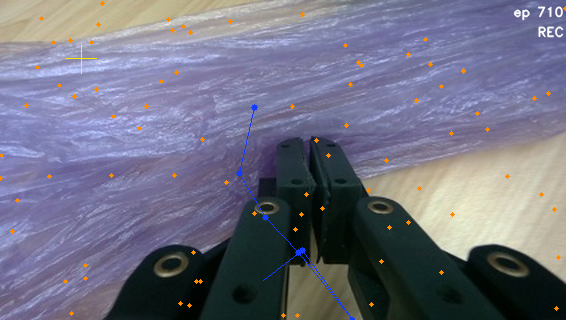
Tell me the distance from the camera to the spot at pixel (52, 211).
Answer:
0.106 metres
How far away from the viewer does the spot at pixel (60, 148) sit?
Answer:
0.114 metres
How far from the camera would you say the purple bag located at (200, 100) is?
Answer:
0.122 metres
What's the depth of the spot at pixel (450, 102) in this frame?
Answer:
0.105 metres
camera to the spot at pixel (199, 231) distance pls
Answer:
0.103 metres
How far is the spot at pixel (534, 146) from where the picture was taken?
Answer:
0.102 metres
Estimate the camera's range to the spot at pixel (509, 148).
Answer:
0.101 metres
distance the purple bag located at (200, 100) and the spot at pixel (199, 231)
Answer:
0.054 metres
